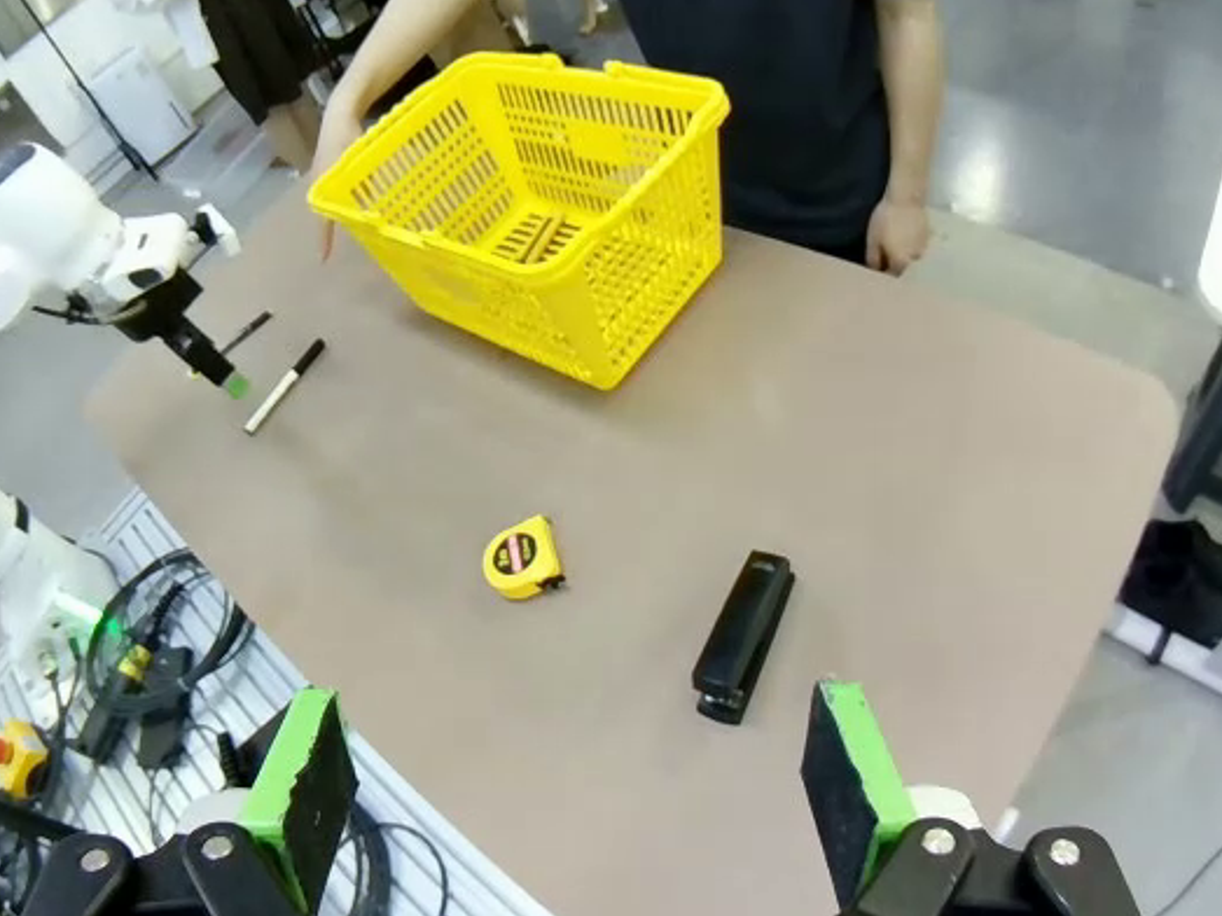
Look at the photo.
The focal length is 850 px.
With respect to the picture, does the stapler head down or up to reach the basket near (531, 209)?
Answer: up
To get to the tape measure, what vertical direction in the photo does the basket near (531, 209) need to move in?
Answer: down
Which side is the stapler on compared to the basket near (531, 209) in the image, right or left?
Answer: right
